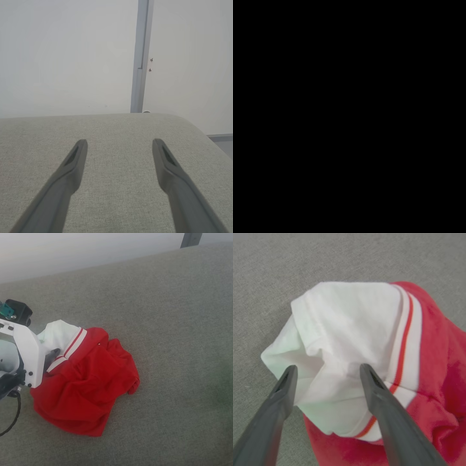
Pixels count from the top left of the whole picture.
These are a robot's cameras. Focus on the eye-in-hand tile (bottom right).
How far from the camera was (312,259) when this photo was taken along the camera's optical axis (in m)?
0.219

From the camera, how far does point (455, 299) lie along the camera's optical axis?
26.4 cm

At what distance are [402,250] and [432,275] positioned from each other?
0.207 ft

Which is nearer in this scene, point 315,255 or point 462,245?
point 315,255

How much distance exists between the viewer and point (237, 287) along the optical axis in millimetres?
182

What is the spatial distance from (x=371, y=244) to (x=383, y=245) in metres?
0.021

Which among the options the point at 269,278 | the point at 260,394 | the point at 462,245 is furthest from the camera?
the point at 462,245

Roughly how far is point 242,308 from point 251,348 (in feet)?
0.174

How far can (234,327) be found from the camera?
166mm

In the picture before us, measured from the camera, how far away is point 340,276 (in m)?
0.219

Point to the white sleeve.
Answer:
[347,317]

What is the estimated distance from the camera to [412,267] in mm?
258

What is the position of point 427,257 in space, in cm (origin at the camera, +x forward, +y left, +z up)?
(27.5, -13.1, 15.5)

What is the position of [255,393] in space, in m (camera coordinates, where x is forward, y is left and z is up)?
(0.154, 0.098, -0.047)

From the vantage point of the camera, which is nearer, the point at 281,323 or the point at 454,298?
the point at 281,323

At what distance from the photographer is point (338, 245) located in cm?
23.9

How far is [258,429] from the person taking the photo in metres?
0.058

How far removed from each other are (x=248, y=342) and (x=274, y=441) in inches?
5.50
